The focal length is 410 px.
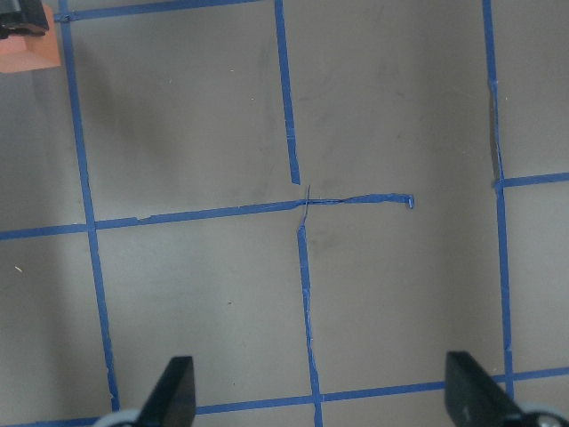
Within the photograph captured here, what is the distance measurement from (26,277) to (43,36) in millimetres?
275

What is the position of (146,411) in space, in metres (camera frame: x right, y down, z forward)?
(-0.038, 0.053, 0.112)

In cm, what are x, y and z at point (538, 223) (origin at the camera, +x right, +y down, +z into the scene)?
(30.2, 1.0, 49.1)

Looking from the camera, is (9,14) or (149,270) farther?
(149,270)

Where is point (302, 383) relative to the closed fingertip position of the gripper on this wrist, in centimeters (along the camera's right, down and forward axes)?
(0.9, 15.0, 34.6)

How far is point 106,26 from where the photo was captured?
18.33 inches

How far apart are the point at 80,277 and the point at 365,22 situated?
0.45 m

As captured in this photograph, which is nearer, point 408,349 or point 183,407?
point 183,407

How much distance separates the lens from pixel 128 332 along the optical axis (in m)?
0.50

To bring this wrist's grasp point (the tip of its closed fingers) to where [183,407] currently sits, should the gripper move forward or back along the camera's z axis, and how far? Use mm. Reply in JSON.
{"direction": "back", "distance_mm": 29}

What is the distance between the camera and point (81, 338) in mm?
499

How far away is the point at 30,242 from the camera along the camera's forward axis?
487mm

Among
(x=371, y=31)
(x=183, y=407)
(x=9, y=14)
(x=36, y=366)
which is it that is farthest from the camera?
(x=36, y=366)

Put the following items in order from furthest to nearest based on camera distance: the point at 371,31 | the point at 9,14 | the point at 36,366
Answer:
the point at 36,366
the point at 371,31
the point at 9,14

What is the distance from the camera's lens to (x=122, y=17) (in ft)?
1.52

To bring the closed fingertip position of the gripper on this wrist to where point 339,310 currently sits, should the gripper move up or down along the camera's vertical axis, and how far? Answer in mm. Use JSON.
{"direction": "down", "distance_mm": 57}

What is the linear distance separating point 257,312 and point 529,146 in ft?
1.24

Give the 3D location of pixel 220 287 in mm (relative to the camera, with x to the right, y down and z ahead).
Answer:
(-79, 87, 495)

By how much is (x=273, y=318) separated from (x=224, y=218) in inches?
5.27

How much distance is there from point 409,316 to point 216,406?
26.1cm

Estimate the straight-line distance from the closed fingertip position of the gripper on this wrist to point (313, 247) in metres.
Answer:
0.33

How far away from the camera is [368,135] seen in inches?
18.90

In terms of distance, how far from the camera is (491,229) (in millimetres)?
491

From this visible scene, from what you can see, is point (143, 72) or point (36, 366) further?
point (36, 366)

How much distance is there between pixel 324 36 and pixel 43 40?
0.954 feet

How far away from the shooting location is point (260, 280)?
0.49m

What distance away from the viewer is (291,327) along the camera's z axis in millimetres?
500
